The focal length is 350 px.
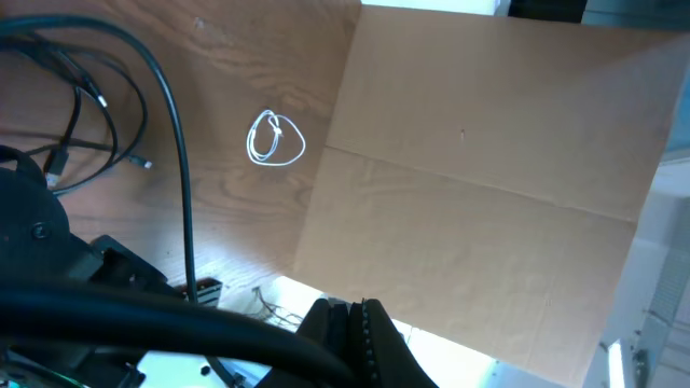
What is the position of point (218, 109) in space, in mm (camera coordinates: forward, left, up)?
(577, 213, 140)

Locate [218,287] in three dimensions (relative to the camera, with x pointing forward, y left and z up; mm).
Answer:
(689, 254, -183)

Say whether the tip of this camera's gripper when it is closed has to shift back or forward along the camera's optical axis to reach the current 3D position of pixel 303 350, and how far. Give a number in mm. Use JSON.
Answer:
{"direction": "back", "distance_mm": 36}

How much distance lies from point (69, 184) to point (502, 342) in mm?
916

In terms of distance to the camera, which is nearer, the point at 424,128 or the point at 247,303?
the point at 247,303

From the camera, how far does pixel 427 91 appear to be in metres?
0.91

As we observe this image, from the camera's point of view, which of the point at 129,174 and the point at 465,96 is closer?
the point at 129,174

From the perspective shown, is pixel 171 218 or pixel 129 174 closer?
pixel 129 174

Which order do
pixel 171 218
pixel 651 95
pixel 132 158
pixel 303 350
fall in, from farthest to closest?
pixel 651 95, pixel 171 218, pixel 132 158, pixel 303 350

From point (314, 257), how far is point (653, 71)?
0.92 metres

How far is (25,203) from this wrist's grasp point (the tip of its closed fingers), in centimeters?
15.1

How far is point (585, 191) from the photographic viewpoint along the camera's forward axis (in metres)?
0.79

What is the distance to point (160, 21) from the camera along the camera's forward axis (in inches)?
17.24

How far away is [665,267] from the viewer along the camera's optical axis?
262.5 centimetres

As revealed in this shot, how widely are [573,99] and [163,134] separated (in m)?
0.85

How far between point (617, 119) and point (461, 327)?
0.60 m

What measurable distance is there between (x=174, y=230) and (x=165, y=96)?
0.21 meters

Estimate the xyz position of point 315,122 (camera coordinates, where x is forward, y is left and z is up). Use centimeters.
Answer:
(91.3, 8.3, 18.7)

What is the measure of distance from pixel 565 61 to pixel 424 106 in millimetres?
333

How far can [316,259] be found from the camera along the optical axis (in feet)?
3.33

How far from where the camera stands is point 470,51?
87.2 cm

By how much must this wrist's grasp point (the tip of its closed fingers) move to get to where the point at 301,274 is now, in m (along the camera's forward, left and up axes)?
(0.934, 0.134, -0.201)

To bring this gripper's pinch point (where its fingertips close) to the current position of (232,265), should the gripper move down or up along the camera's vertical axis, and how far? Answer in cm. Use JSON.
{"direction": "down", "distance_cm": 11.8}

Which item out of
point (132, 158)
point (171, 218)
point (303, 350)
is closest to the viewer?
point (303, 350)

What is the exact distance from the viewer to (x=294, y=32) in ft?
2.34

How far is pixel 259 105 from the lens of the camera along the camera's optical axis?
675 mm

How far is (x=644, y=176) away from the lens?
753 mm
